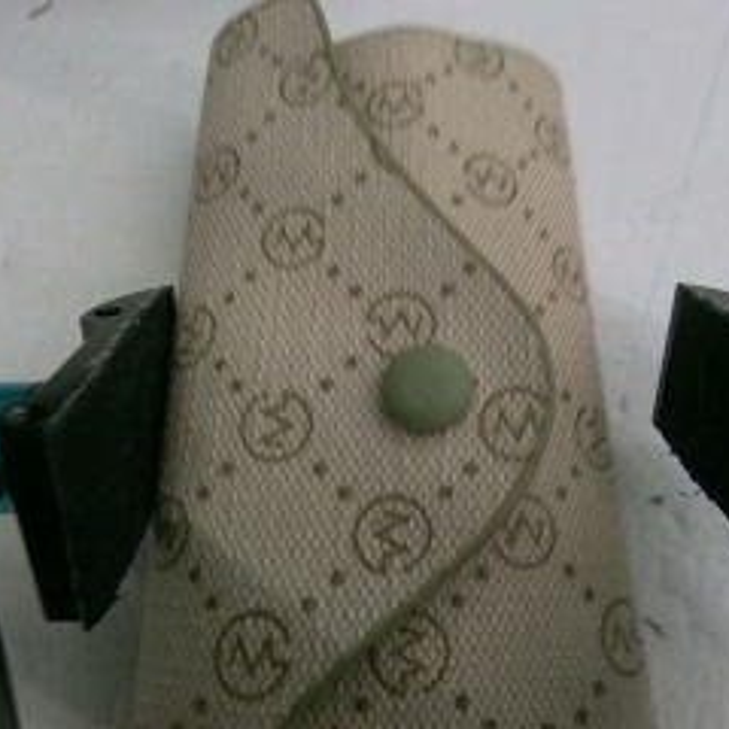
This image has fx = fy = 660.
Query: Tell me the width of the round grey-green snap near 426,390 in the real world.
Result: approx. 0.5 inches
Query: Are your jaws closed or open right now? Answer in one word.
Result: Open
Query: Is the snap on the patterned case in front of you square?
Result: No, the snap is round.
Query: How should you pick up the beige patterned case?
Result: Grip both sides gently, without crushing it.
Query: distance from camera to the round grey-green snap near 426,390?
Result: approx. 3.2 inches
